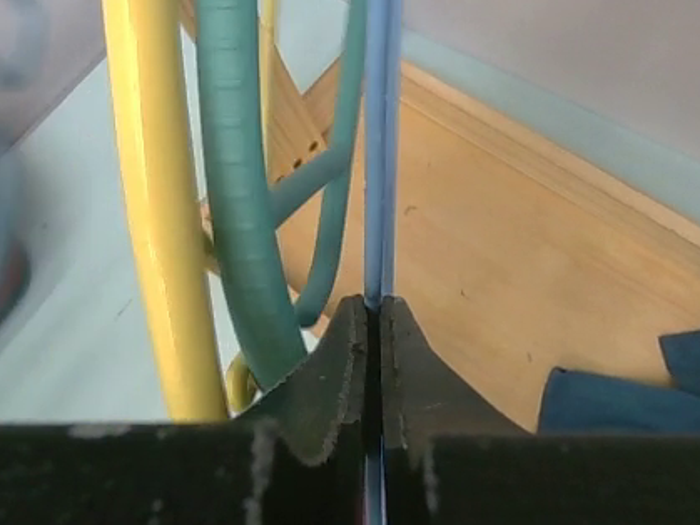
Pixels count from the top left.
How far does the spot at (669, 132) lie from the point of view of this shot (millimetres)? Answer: The camera is 531 mm from the spot at (669, 132).
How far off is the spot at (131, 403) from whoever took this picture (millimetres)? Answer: Estimated at 569 mm.
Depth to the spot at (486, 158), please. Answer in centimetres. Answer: The spot at (486, 158) sits about 57.8 cm away.
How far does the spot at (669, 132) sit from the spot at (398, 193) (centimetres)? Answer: Close to 23.6 cm.
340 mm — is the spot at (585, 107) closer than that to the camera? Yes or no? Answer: No.
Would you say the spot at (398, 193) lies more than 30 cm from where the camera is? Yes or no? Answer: Yes.
